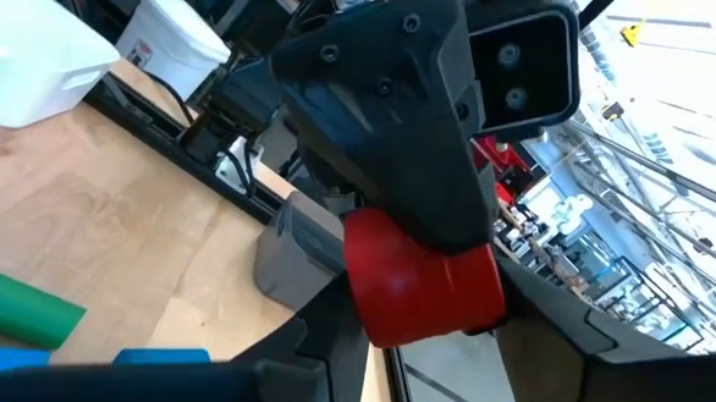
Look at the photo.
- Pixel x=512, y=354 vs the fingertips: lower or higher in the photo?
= lower
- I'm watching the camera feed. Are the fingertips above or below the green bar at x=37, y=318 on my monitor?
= above
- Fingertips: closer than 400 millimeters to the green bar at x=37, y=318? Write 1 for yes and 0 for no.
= 1
